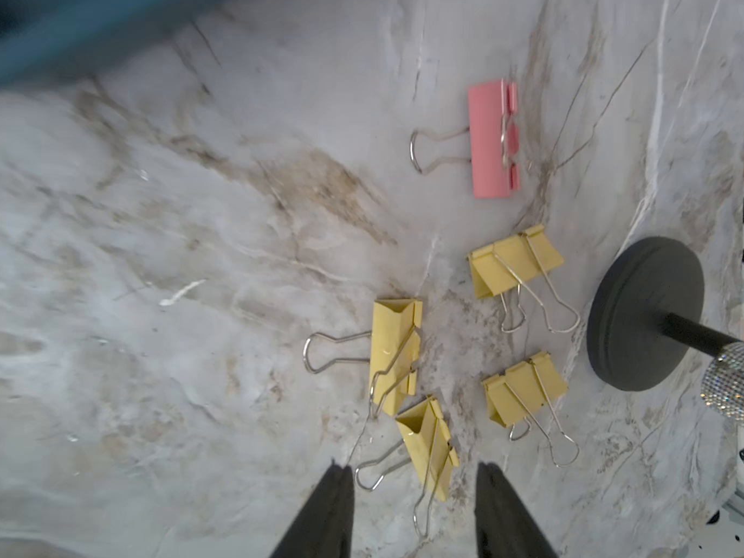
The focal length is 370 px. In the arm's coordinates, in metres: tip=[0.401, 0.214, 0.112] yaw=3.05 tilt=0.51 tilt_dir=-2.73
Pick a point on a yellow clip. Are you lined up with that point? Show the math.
Yellow clip: at (427, 447)
Spot straight below the gripper: (330, 341)
Offset right in the picture ≈ 0.047 m
Offset up in the picture ≈ -0.060 m
Picture right, in the arm's axes = (cos(yaw), sin(yaw)) = (cos(3.05), sin(3.05)) = (-0.996, 0.091)
Picture up, in the arm's axes = (-sin(yaw), cos(yaw)) = (-0.091, -0.996)
Move = offset right * picture right + offset up * picture up = 0.047 * (-0.996, 0.091) + (-0.060) * (-0.091, -0.996) = (-0.041, 0.064) m
Target = tip + move = (0.401, 0.214) + (-0.041, 0.064) = (0.360, 0.278) m
Distance to move = sqrt((-0.041)^2 + 0.064^2) = 0.076 m
Lined up (within 0.02 m)? 0.076 >= 0.02, so no
